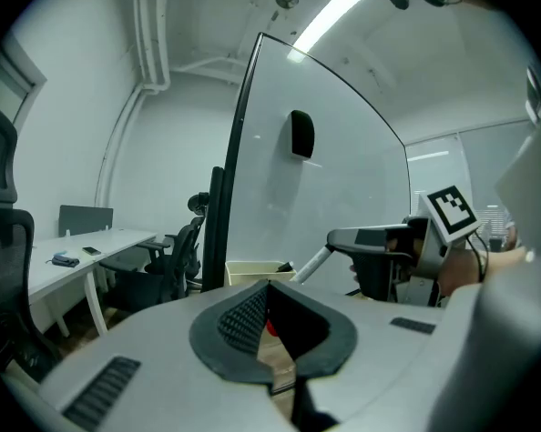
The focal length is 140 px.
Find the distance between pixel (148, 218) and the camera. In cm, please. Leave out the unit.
146.7
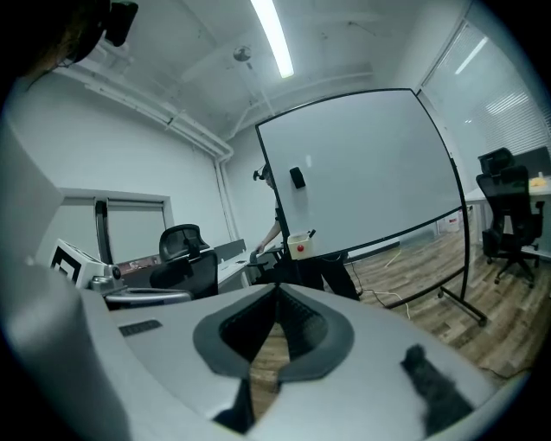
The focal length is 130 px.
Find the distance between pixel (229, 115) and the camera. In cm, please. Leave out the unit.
240.8
